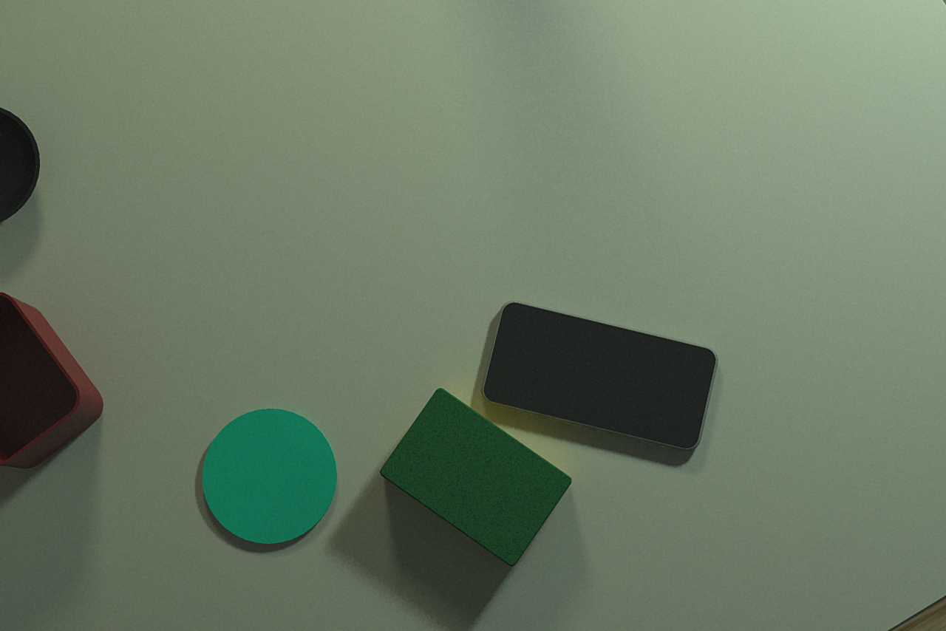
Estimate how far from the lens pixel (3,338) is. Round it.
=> 102 cm
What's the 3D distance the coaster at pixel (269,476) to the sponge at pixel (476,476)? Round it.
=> 14 cm
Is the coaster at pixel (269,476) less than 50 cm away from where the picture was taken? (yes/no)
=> no
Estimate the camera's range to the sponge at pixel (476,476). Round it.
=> 98 cm
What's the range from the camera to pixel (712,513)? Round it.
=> 100 cm
